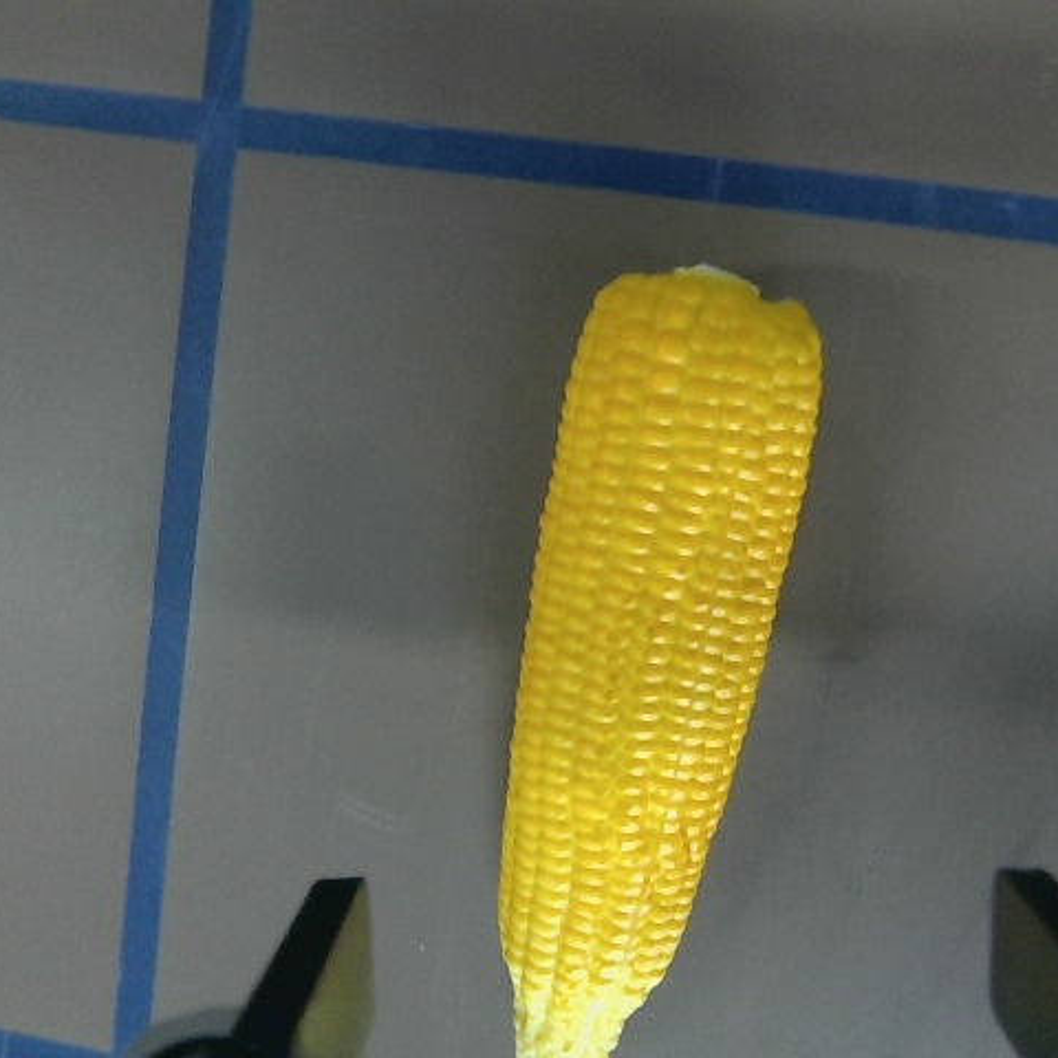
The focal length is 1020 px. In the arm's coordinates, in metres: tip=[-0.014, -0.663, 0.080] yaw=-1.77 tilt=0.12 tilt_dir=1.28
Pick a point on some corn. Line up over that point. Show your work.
Corn: pixel (664, 708)
Where the gripper would land: (681, 805)
Error right in the image ~ -0.003 m
Error up in the image ~ 0.020 m
Image right, in the arm's axes = (cos(yaw), sin(yaw)) = (cos(-1.77), sin(-1.77)) = (-0.198, -0.980)
Image up, in the arm's axes = (-sin(yaw), cos(yaw)) = (0.980, -0.198)
Move = error right * image right + error up * image up = -0.003 * (-0.198, -0.980) + 0.020 * (0.980, -0.198) = (0.020, -0.001) m
New position = tip + move = (-0.014, -0.663) + (0.020, -0.001) = (0.006, -0.664) m
Distance to move = sqrt(0.020**2 + (-0.001)**2) = 0.02002 m
Lined up before moving (within 0.02 m)? 0.02002 >= 0.02, so no
